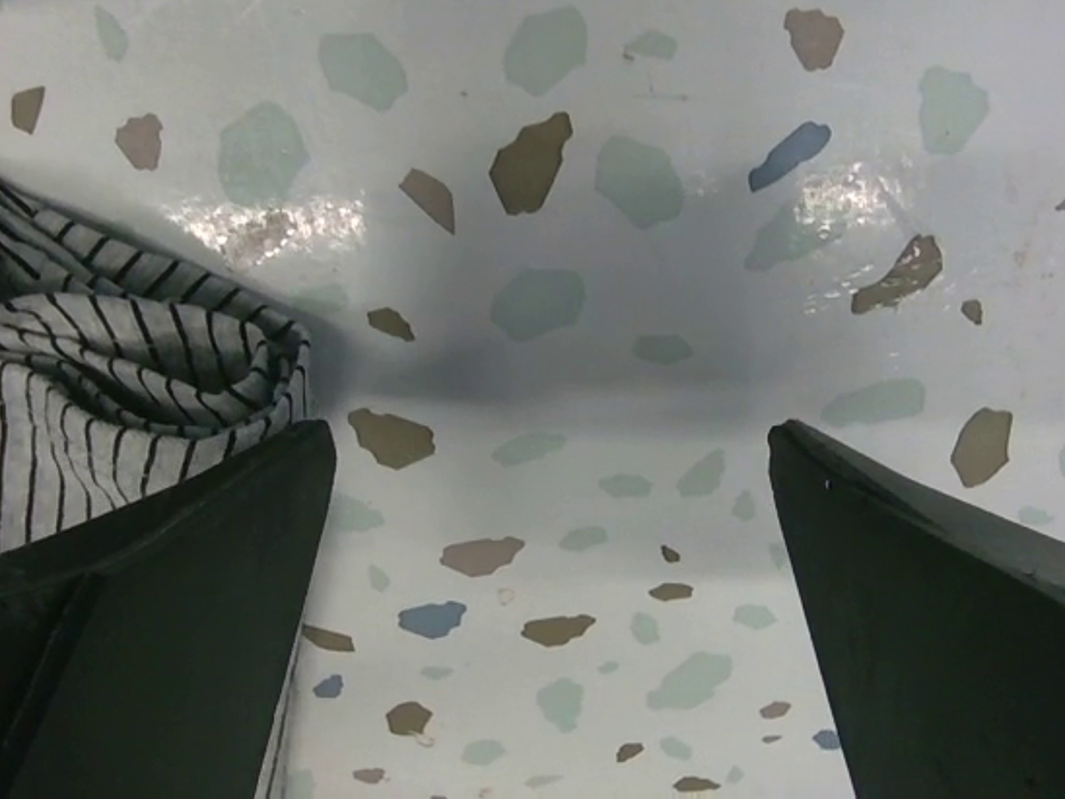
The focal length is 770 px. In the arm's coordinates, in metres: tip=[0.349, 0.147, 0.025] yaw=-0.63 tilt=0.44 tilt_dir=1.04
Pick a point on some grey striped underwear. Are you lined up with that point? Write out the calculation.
Grey striped underwear: pixel (96, 370)
Spot straight below the gripper: (550, 400)
Error right in the picture: about -0.086 m
Error up in the picture: about 0.014 m
Picture right, in the arm's axes = (cos(yaw), sin(yaw)) = (cos(-0.63), sin(-0.63)) = (0.808, -0.589)
Picture up, in the arm's axes = (-sin(yaw), cos(yaw)) = (0.589, 0.808)
Move = error right * picture right + error up * picture up = -0.086 * (0.808, -0.589) + 0.014 * (0.589, 0.808) = (-0.061, 0.062) m
Goal = tip + move = (0.349, 0.147) + (-0.061, 0.062) = (0.288, 0.209) m
Distance to move = sqrt((-0.061)^2 + 0.062^2) = 0.087 m
Lined up (within 0.02 m)? 0.087 >= 0.02, so no
